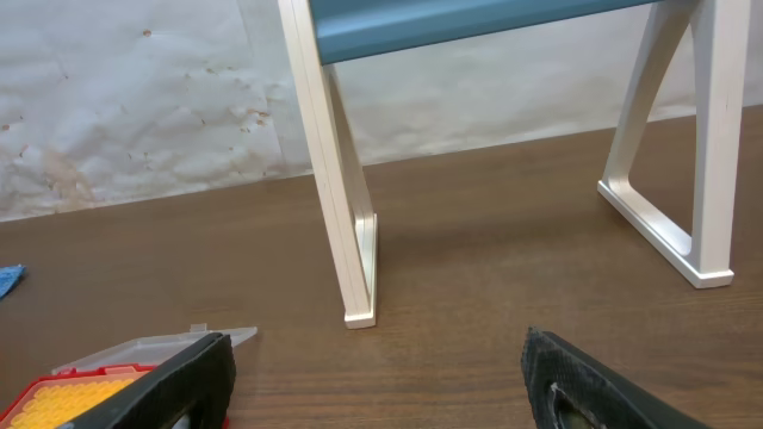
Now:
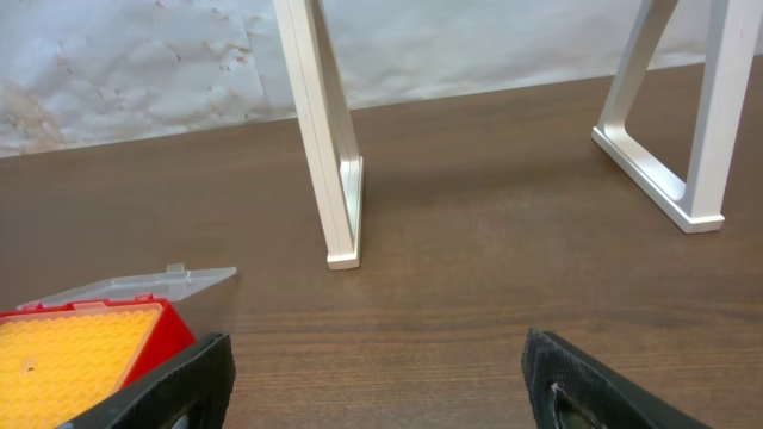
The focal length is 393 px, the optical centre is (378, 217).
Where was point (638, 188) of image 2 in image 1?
[646, 242]
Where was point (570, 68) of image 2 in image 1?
[573, 122]
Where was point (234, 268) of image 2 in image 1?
[255, 328]
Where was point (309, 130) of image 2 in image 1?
[326, 193]
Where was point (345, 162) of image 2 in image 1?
[360, 221]
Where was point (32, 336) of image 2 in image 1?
[67, 402]
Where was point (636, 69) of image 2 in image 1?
[635, 123]
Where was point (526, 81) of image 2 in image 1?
[531, 135]
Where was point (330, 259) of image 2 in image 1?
[348, 318]
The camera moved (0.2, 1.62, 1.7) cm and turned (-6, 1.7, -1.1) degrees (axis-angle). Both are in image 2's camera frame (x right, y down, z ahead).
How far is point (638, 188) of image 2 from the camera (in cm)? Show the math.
In image 1: (646, 242)
Lens distortion: small
With the camera's turn undone = (646, 242) rotated by (6, -1.7, 1.1) degrees = (629, 206)
Parallax in y = 206 - 188 = 18 px
Pixels from centre = 206 - 217 = -11 px
Depth = (focal length · move down - pixels from centre · move ahead) / parallax = (393 · 1.62 - (-11) · 1.7) / 18 = (636.66 - (-18.7)) / 18 = 655.36 / 18 = 36.4 cm
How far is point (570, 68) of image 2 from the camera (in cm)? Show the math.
In image 1: (573, 122)
Lens distortion: small
With the camera's turn undone = (573, 122) rotated by (6, -1.7, 1.1) degrees = (567, 83)
Parallax in y = 83 - 68 = 15 px
Pixels from centre = 83 - 217 = -134 px
Depth = (focal length · move down - pixels from centre · move ahead) / parallax = (393 · 1.62 - (-134) · 1.7) / 15 = (636.66 - (-227.8)) / 15 = 864.46 / 15 = 57.6 cm
